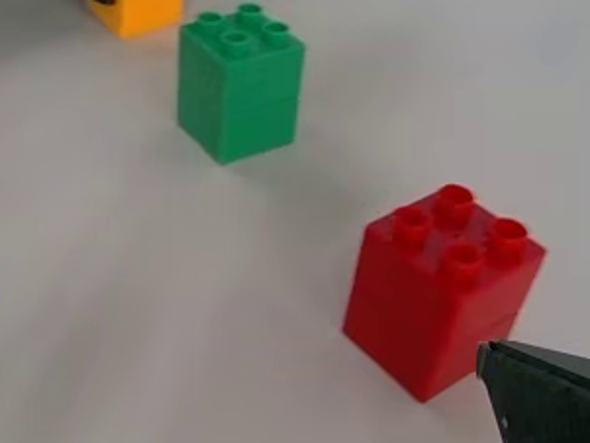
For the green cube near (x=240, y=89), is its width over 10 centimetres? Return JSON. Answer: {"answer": false}
